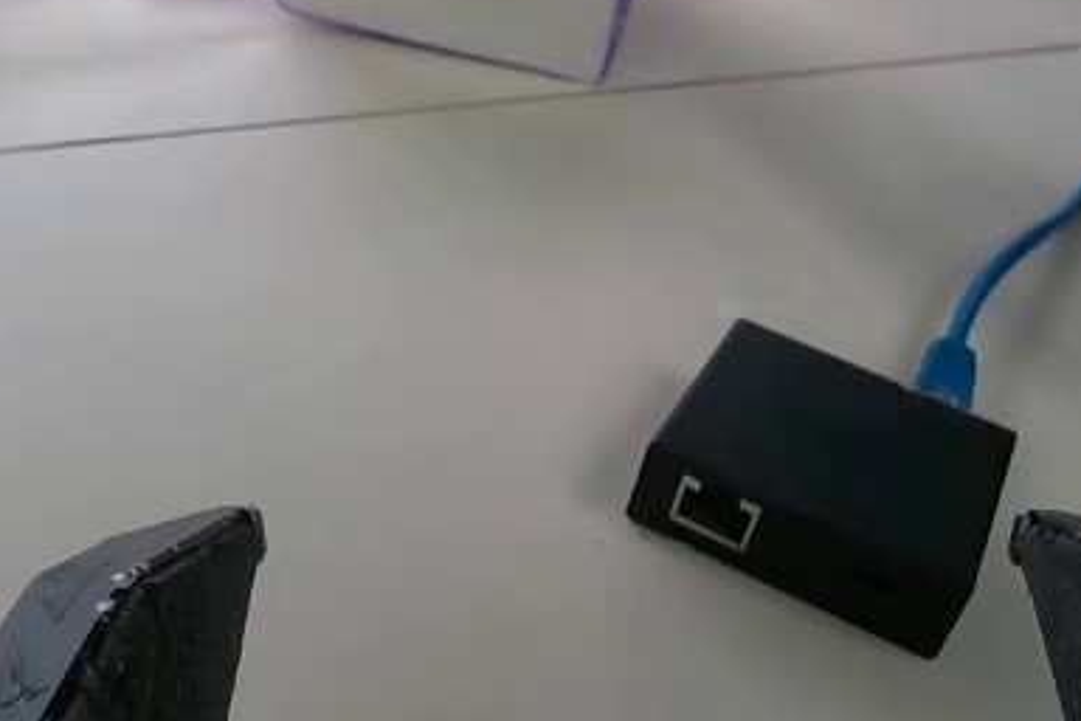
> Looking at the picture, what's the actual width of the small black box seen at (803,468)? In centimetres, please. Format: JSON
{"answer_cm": 5.3}
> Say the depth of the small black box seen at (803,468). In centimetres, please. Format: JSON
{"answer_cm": 18.0}
